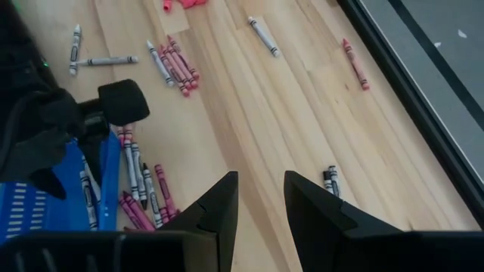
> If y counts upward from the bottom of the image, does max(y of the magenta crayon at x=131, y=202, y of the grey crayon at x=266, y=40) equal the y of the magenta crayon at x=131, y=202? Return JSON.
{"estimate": "no"}
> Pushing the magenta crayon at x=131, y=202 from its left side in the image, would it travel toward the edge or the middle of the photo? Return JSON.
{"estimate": "the middle"}
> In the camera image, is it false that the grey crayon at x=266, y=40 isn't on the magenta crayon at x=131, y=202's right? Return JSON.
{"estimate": "yes"}
